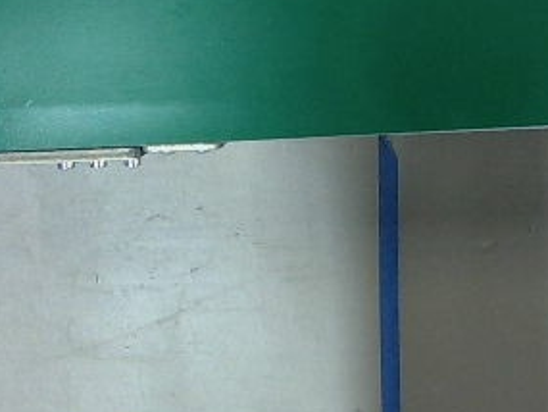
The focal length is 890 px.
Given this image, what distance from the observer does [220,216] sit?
1.508 ft

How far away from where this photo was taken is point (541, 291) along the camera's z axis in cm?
45.7

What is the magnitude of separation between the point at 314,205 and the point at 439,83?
0.366 ft

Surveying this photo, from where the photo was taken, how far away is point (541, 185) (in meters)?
0.446

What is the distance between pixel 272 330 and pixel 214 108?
0.471 feet

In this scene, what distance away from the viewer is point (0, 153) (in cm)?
38.7

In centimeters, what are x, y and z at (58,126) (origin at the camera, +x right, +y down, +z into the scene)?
(-9.1, -3.4, 38.3)

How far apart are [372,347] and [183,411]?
0.347ft

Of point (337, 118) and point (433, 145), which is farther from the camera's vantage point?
point (433, 145)

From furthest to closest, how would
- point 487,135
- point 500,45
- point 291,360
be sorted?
1. point 291,360
2. point 487,135
3. point 500,45

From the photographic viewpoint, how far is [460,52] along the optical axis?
36.6cm

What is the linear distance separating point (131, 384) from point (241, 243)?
0.317 ft

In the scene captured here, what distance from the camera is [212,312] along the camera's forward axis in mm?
471

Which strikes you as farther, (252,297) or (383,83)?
(252,297)

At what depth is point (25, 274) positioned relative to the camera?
18.61 inches

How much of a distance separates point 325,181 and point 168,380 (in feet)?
0.443

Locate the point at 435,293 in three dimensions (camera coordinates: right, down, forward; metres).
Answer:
(0.084, 0.045, 0.461)

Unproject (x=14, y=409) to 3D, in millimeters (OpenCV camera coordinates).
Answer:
(-137, 107, 489)

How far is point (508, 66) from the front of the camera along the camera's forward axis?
1.198ft

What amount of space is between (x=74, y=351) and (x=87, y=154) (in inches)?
5.48

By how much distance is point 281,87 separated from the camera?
37.3cm

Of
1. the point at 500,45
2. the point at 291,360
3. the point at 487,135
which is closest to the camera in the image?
the point at 500,45
